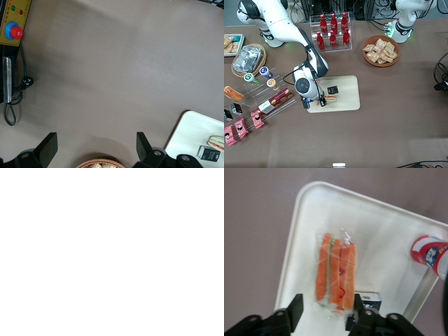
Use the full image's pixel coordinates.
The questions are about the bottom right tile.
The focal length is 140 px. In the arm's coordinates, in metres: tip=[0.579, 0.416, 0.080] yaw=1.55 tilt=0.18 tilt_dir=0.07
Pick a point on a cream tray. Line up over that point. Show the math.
Cream tray: at (381, 234)
Spot straight below the gripper: (330, 280)
Gap right in the image ≈ 0.084 m
Gap up in the image ≈ 0.057 m
Image right, in the arm's axes = (cos(yaw), sin(yaw)) = (cos(1.55), sin(1.55)) = (0.021, 1.000)
Image up, in the arm's axes = (-sin(yaw), cos(yaw)) = (-1.000, 0.021)
Move = gap right × image right + gap up × image up = 0.084 × (0.021, 1.000) + 0.057 × (-1.000, 0.021) = (-0.055, 0.085) m
Goal = tip + move = (0.579, 0.416) + (-0.055, 0.085) = (0.524, 0.501) m
Distance to move = √((-0.055)² + 0.085²) = 0.101 m
Lined up to begin with (within 0.02 m)? 0.101 ≥ 0.02, so no
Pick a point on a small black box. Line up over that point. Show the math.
Small black box: at (369, 298)
Spot straight below the gripper: (330, 280)
Gap right in the image ≈ 0.065 m
Gap up in the image ≈ -0.051 m
Image right, in the arm's axes = (cos(yaw), sin(yaw)) = (cos(1.55), sin(1.55)) = (0.021, 1.000)
Image up, in the arm's axes = (-sin(yaw), cos(yaw)) = (-1.000, 0.021)
Move = gap right × image right + gap up × image up = 0.065 × (0.021, 1.000) + (-0.051) × (-1.000, 0.021) = (0.052, 0.064) m
Goal = tip + move = (0.579, 0.416) + (0.052, 0.064) = (0.631, 0.480) m
Distance to move = √(0.052² + 0.064²) = 0.082 m
Lined up to begin with (within 0.02 m)? 0.082 ≥ 0.02, so no
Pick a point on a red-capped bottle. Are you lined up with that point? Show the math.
Red-capped bottle: at (430, 255)
Spot straight below the gripper: (330, 280)
Gap right in the image ≈ 0.143 m
Gap up in the image ≈ 0.034 m
Image right, in the arm's axes = (cos(yaw), sin(yaw)) = (cos(1.55), sin(1.55)) = (0.021, 1.000)
Image up, in the arm's axes = (-sin(yaw), cos(yaw)) = (-1.000, 0.021)
Move = gap right × image right + gap up × image up = 0.143 × (0.021, 1.000) + 0.034 × (-1.000, 0.021) = (-0.031, 0.144) m
Goal = tip + move = (0.579, 0.416) + (-0.031, 0.144) = (0.548, 0.560) m
Distance to move = √((-0.031)² + 0.144²) = 0.147 m
Lined up (within 0.02 m)? 0.147 ≥ 0.02, so no
